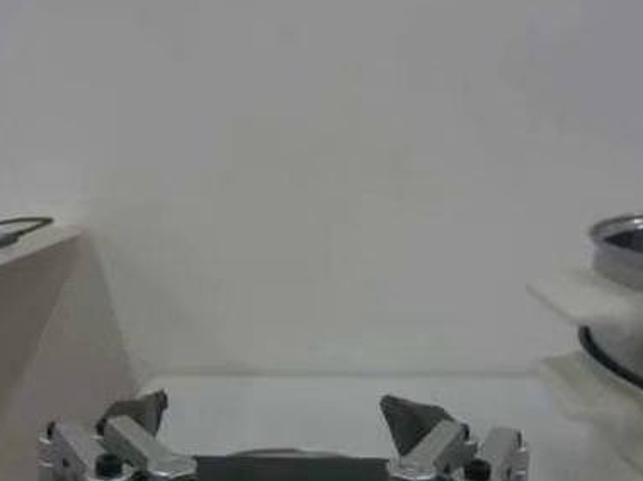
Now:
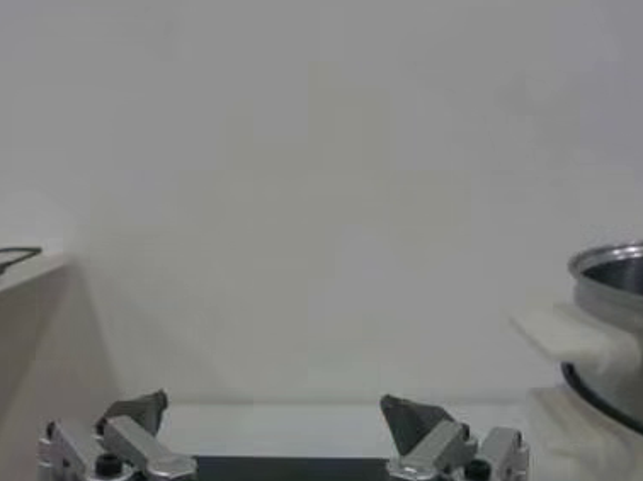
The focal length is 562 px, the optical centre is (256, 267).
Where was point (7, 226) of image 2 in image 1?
[17, 197]
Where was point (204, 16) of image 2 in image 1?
out of view
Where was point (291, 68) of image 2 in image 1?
[304, 36]
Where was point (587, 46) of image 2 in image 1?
[608, 14]
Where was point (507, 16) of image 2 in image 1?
out of view
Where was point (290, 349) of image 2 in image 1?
[300, 321]
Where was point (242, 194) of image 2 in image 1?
[253, 165]
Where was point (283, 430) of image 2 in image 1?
[293, 401]
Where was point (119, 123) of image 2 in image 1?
[130, 92]
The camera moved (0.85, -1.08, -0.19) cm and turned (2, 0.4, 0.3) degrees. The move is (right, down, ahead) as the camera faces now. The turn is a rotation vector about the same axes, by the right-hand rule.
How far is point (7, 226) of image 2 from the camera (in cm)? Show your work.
Same point in image 1: (17, 197)
Lens distortion: small
Without the rotation = (17, 197) rotated by (-2, -0.4, -0.3) degrees = (13, 218)
Shift in y = 218 - 226 = -8 px, too small to triangulate
Depth ~ 72.2 cm
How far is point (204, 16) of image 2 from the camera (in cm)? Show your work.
Same point in image 1: out of view, so can't triangulate
Depth ~ 64.1 cm
